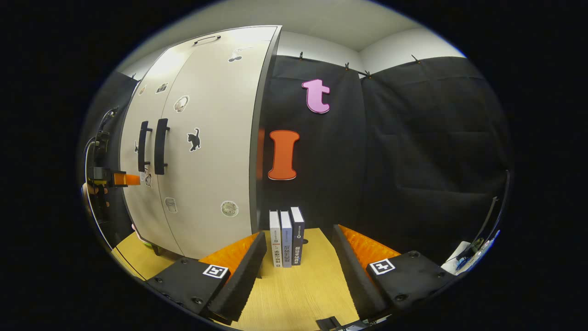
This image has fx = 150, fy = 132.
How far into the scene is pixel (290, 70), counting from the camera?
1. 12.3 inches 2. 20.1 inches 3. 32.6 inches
3
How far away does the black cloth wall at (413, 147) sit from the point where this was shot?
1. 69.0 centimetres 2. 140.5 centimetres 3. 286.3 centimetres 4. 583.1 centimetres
1
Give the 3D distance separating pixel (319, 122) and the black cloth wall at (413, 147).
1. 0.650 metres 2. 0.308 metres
1
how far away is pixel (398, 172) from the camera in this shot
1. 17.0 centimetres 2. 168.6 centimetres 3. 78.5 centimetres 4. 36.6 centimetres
3
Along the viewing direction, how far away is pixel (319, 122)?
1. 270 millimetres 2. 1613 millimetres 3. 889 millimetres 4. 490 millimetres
3
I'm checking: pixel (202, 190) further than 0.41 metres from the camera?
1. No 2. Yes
1
